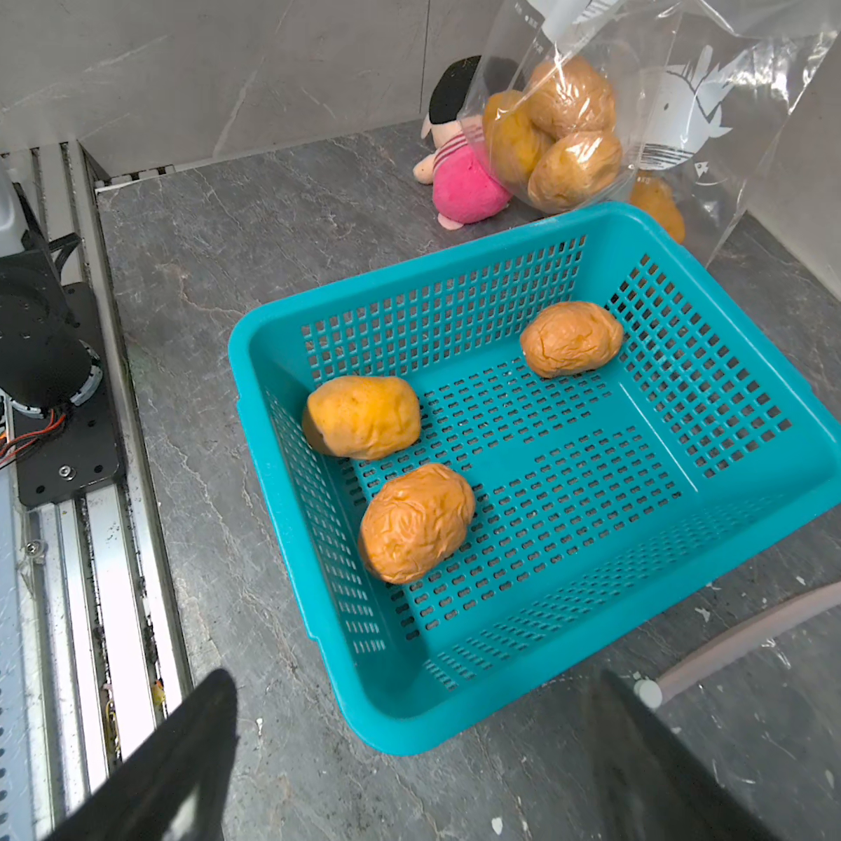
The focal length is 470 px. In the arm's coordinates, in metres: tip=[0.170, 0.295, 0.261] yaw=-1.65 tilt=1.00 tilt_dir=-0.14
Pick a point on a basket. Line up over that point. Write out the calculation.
Basket: at (493, 699)
Spot straight below the gripper: (393, 707)
Offset right in the picture ≈ 0.047 m
Offset up in the picture ≈ 0.004 m
Picture right, in the arm's axes = (cos(yaw), sin(yaw)) = (cos(-1.65), sin(-1.65)) = (-0.079, -0.997)
Picture up, in the arm's axes = (-sin(yaw), cos(yaw)) = (0.997, -0.079)
Move = offset right * picture right + offset up * picture up = 0.047 * (-0.079, -0.997) + 0.004 * (0.997, -0.079) = (0.000, -0.047) m
Target = tip + move = (0.170, 0.295) + (0.000, -0.047) = (0.170, 0.248) m
Length of the move = sqrt(0.000^2 + (-0.047)^2) = 0.047 m
Lined up already (within 0.02 m)? 0.047 >= 0.02, so no
